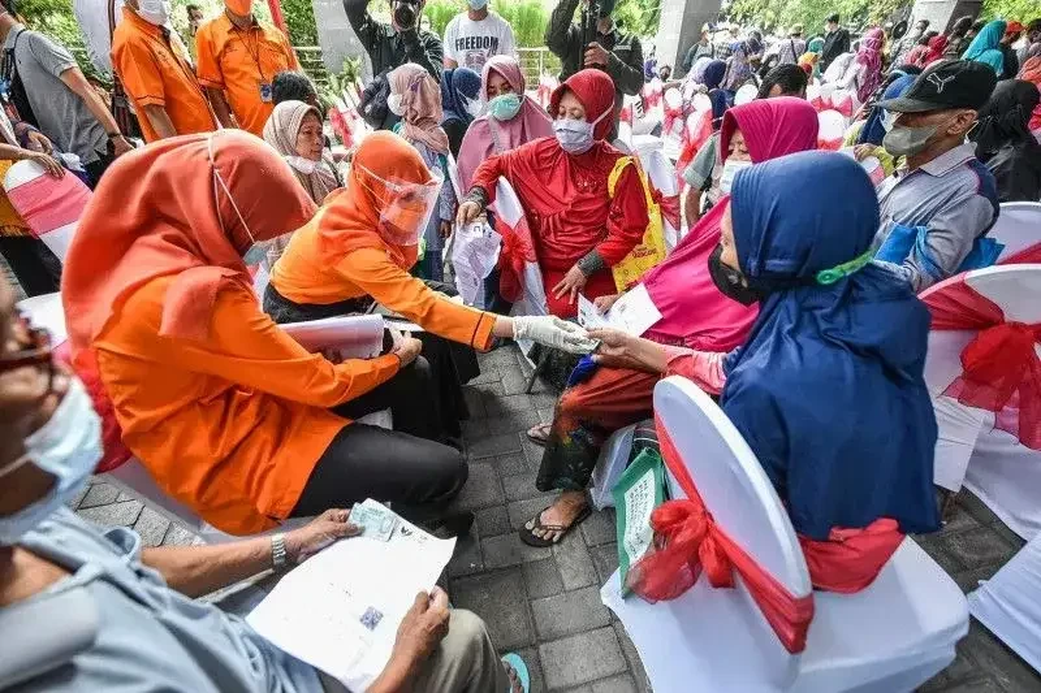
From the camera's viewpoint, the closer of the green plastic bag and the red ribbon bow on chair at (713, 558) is the red ribbon bow on chair.
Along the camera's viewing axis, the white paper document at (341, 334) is 1.53 m out.
